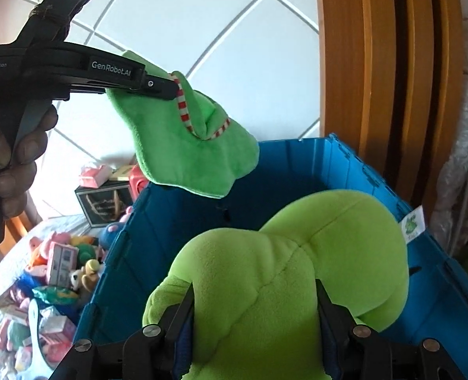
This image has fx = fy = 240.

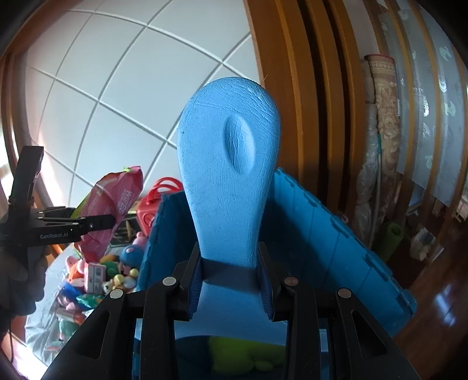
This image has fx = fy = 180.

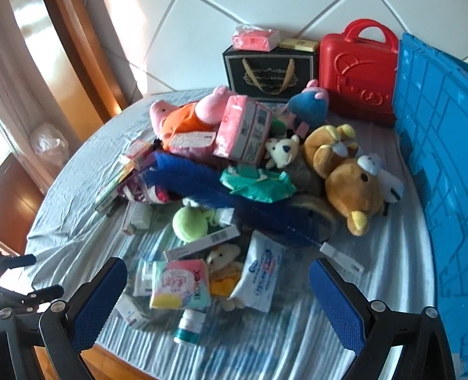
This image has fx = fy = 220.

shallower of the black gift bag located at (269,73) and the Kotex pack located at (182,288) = the Kotex pack
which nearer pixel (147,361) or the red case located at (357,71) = pixel (147,361)
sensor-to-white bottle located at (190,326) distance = 281 millimeters
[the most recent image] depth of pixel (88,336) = 60 millimeters
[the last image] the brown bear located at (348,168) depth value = 321 millimeters
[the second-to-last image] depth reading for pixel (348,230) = 289 millimeters
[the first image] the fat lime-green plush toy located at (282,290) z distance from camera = 90 millimeters
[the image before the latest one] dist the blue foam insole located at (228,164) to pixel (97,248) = 207 millimeters
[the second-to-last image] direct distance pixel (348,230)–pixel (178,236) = 464 millimeters
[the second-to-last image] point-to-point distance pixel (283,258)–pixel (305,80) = 679 millimeters
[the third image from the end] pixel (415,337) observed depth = 204 millimeters
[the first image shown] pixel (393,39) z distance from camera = 470 millimeters
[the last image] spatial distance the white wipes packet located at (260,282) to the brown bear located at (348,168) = 222 millimeters
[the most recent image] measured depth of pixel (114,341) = 289 millimeters
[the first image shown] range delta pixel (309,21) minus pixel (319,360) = 534 millimeters
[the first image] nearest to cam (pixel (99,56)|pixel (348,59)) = pixel (99,56)
